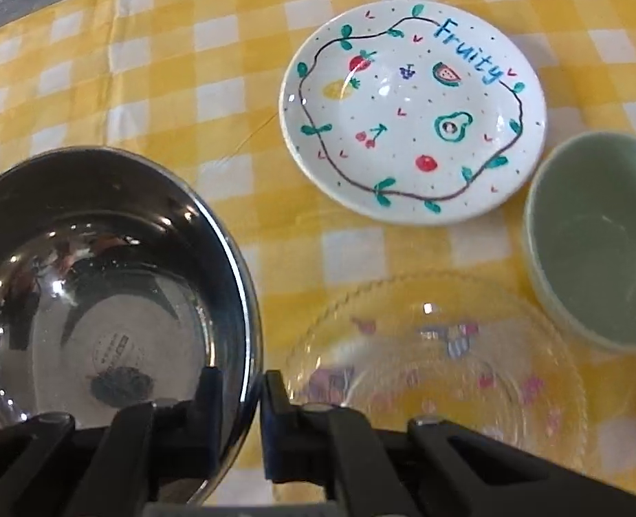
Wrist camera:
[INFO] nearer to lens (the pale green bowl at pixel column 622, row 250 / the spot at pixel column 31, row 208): The spot at pixel column 31, row 208.
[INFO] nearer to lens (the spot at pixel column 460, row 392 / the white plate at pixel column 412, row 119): The spot at pixel column 460, row 392.
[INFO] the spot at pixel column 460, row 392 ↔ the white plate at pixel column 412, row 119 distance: 14.2 centimetres.
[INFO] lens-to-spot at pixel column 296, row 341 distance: 24.8 centimetres.
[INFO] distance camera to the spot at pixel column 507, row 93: 26.5 centimetres.
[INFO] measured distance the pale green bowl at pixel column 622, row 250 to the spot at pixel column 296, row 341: 17.2 centimetres.
